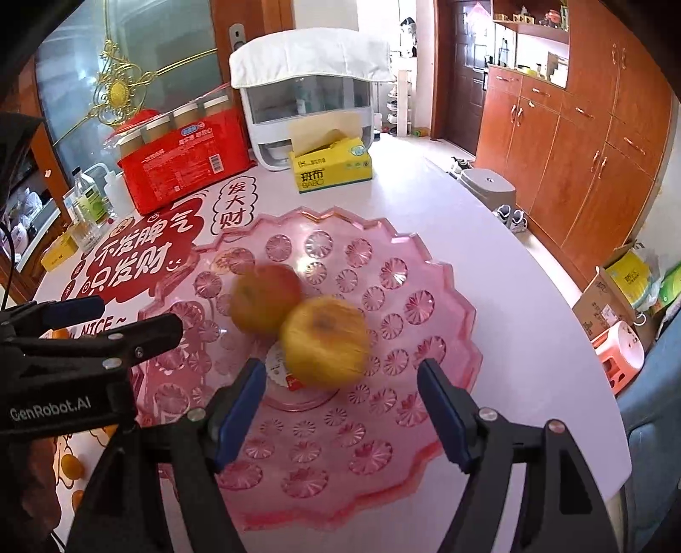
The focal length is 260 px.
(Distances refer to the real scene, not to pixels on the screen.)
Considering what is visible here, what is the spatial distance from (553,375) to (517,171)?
1.82 metres

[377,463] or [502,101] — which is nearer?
[377,463]

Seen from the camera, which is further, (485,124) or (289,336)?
(485,124)

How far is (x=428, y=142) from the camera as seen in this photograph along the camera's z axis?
252.5 centimetres

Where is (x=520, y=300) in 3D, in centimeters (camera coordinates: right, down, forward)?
(21.1, 0.9, 25.5)

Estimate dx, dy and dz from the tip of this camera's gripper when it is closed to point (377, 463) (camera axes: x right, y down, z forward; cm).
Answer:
(2.1, 6.5, 0.2)

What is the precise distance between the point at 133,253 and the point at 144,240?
3.6 cm

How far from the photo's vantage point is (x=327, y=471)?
0.14 metres

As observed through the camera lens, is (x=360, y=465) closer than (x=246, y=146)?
Yes

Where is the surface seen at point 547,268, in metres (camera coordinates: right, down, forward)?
(1.269, -0.152, 1.227)

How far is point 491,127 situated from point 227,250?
2073 mm

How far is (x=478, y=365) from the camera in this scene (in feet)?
0.47

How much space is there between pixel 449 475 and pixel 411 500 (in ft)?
0.12

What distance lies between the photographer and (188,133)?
38.6 cm

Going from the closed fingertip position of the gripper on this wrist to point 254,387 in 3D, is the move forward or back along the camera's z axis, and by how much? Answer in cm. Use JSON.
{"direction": "back", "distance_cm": 3.6}

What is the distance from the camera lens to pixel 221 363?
8.68 inches

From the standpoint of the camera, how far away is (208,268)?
0.791ft

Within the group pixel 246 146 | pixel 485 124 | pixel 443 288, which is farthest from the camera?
pixel 485 124

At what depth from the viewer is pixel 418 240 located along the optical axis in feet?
0.72

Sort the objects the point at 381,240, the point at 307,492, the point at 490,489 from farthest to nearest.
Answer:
the point at 381,240, the point at 307,492, the point at 490,489

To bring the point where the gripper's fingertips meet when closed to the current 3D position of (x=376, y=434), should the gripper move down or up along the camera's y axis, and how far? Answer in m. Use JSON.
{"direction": "down", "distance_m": 0.059}

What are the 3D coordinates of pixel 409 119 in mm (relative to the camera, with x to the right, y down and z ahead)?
(851, -2155, 2640)

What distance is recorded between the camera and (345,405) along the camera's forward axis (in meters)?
0.19

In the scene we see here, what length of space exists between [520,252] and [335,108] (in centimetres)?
41.6

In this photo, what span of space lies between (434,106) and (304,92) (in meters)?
2.86

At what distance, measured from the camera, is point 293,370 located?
17.0cm

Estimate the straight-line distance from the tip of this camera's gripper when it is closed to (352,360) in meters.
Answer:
0.03
